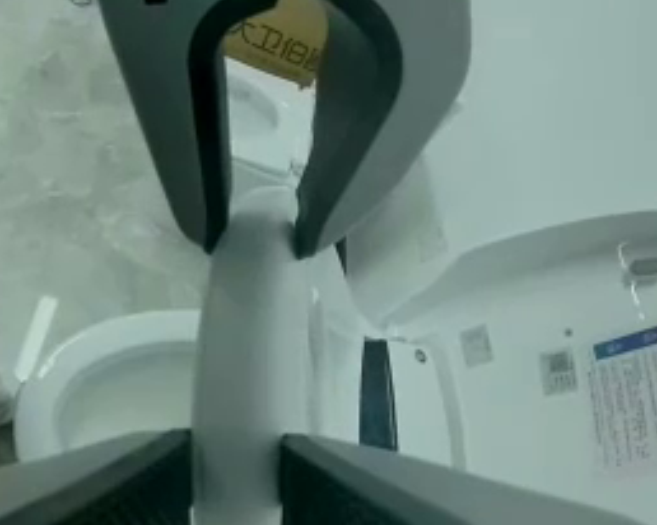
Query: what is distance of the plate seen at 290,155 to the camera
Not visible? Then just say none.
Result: none
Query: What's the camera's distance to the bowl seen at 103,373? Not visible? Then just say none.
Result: 469 millimetres.
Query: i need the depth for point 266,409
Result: 114 millimetres.
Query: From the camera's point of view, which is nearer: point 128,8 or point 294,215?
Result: Closer: point 128,8
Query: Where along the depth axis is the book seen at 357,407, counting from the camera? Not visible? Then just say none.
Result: none
